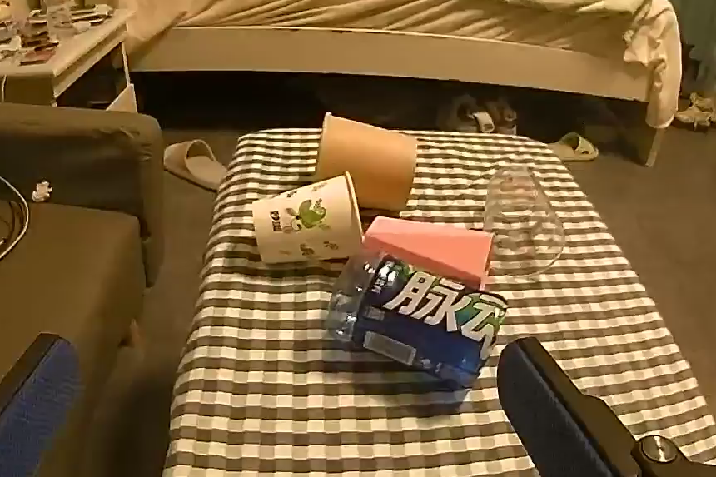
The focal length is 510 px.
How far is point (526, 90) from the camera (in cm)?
176.3
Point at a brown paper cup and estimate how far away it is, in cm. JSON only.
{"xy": [377, 156], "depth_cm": 44.2}
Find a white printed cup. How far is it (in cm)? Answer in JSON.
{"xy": [307, 223], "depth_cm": 38.6}
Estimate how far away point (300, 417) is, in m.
0.304
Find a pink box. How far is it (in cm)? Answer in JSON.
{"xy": [446, 250], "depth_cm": 35.5}
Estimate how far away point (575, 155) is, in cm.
153.6
